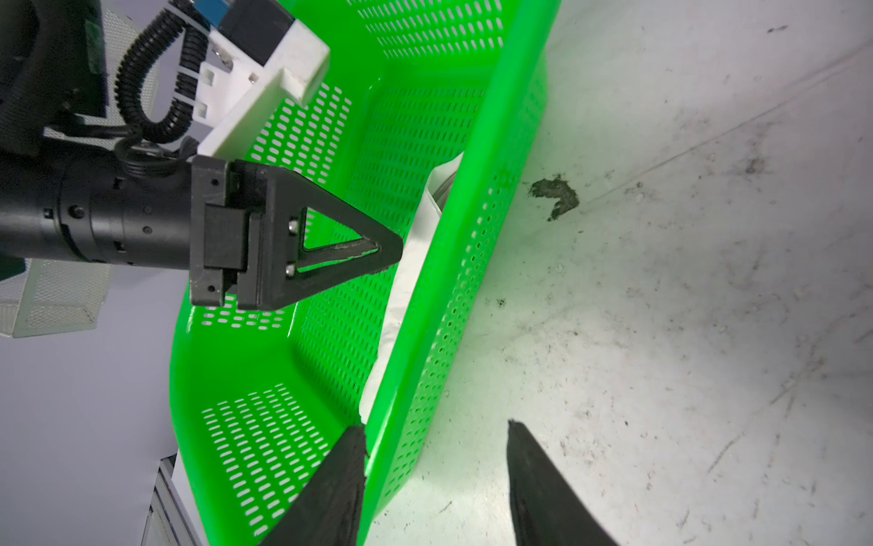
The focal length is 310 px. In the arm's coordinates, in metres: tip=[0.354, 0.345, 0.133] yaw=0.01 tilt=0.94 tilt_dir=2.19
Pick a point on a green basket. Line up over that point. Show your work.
Green basket: pixel (434, 86)
Spot straight below the gripper: (544, 395)
Gap right in the picture ≈ -0.070 m
Gap up in the picture ≈ 0.237 m
Picture right, in the arm's axes = (cos(yaw), sin(yaw)) = (cos(0.01), sin(0.01)) = (1.000, 0.010)
Picture up, in the arm's axes = (-sin(yaw), cos(yaw)) = (-0.010, 1.000)
Move = gap right × picture right + gap up × picture up = -0.070 × (1.000, 0.010) + 0.237 × (-0.010, 1.000) = (-0.072, 0.236) m
Goal = tip + move = (0.354, 0.345) + (-0.072, 0.236) = (0.282, 0.581) m
Distance to move = √((-0.072)² + 0.236²) = 0.247 m
Lined up before the move (within 0.02 m)? 0.247 ≥ 0.02, so no
